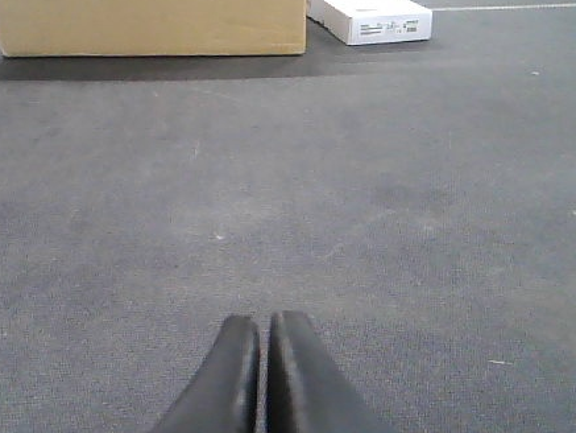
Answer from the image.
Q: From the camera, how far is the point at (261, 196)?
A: Maybe 549 millimetres.
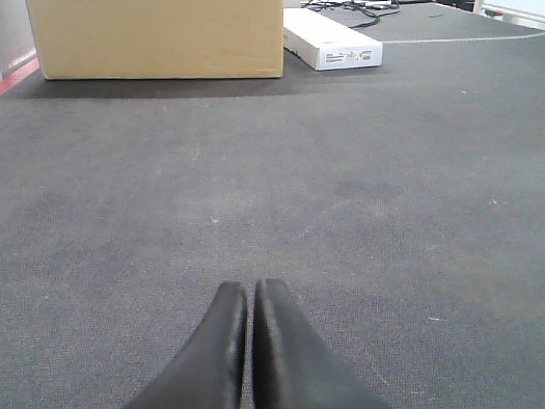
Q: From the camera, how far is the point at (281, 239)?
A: Maybe 460 millimetres.
